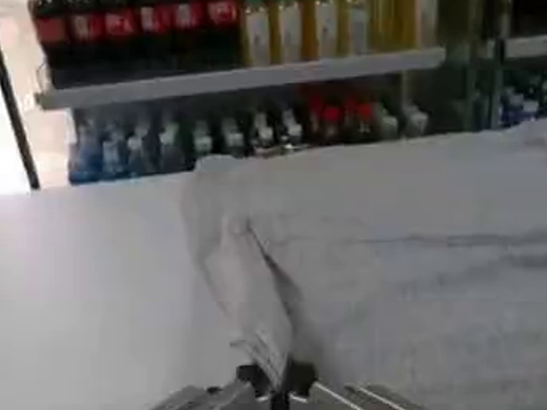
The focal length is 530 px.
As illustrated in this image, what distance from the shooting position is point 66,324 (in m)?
0.270

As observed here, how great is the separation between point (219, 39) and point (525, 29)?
2.202ft

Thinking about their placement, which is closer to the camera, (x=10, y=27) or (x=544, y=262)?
(x=544, y=262)

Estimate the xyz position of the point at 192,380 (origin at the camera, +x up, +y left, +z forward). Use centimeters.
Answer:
(-7.8, 3.6, 22.8)

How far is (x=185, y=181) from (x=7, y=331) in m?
0.191

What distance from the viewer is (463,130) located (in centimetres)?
117.4

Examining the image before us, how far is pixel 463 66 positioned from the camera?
3.735ft

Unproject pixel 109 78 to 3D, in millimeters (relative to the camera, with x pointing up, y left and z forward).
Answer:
(266, 350, 1119)

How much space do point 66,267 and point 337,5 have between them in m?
0.975

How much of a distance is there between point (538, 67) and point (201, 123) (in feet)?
2.881

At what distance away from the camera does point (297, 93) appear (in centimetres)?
137.8

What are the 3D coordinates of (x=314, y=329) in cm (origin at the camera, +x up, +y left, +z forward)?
(-6.1, -2.0, 25.3)

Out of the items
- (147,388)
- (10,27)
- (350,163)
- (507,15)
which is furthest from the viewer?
(10,27)

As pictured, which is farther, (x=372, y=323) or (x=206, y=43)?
(x=206, y=43)

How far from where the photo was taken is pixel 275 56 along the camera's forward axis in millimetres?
1164

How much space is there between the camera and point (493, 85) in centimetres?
111.9

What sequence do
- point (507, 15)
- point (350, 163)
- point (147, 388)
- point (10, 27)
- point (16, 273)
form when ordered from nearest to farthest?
point (147, 388), point (16, 273), point (350, 163), point (507, 15), point (10, 27)

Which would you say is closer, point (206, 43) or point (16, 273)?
point (16, 273)

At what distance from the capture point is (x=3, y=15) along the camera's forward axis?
153.5 centimetres

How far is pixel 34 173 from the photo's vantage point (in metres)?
1.086

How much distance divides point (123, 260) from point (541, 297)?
0.235m

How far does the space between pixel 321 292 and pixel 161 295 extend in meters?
0.089

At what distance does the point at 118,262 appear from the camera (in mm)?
324
